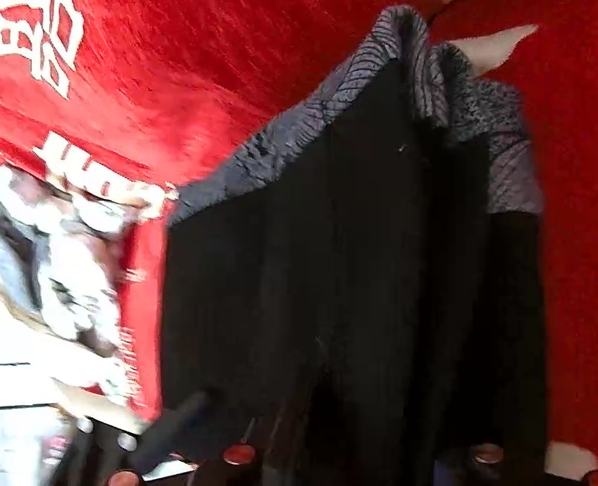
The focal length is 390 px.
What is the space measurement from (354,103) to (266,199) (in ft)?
0.21

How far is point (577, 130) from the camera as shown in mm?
119

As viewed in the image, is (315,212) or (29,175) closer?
(315,212)

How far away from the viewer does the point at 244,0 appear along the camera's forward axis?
18.4cm

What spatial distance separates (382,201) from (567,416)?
0.10m

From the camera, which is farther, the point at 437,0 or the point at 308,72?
the point at 308,72

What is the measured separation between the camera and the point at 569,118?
0.12 meters

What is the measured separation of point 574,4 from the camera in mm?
117

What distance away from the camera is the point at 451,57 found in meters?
0.13

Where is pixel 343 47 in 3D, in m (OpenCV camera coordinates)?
(0.021, -0.109, 0.199)

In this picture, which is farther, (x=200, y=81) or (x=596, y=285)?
(x=200, y=81)

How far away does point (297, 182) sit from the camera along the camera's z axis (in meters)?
0.16

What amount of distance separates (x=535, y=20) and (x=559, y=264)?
0.363 ft

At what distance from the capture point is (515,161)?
0.12 metres

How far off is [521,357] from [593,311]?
3.4cm

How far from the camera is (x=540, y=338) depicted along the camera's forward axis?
109 mm

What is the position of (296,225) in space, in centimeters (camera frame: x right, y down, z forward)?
(-0.1, -0.7, 15.7)
